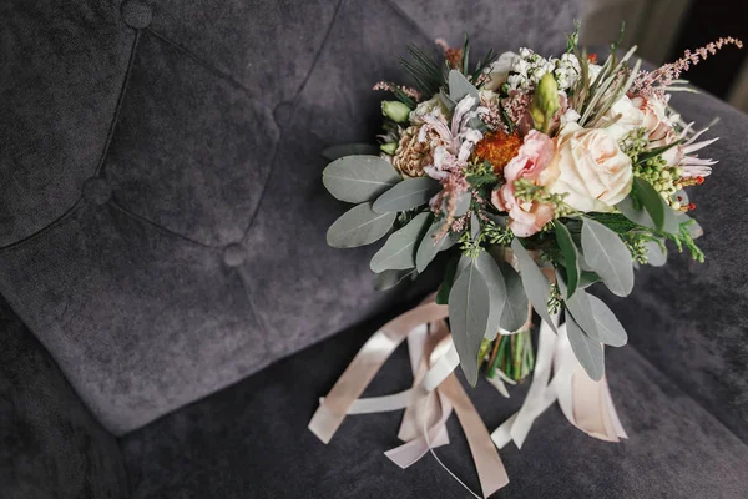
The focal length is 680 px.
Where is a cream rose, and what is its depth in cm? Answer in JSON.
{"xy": [589, 169], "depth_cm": 48.8}
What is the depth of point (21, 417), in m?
0.53
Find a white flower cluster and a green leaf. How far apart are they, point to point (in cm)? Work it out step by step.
White flower cluster: at (539, 67), depth: about 54.1 cm
Green leaf: at (469, 317), depth: about 54.6 cm
Offset across the image: about 20.6 cm
Depth offset = 54.6 - 54.1 = 0.5 cm
Distance = sqrt(offset across the image^2 + depth offset^2) = sqrt(20.6^2 + 0.5^2) = 20.6 cm
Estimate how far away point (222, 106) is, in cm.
62.9
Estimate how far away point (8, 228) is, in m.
0.57
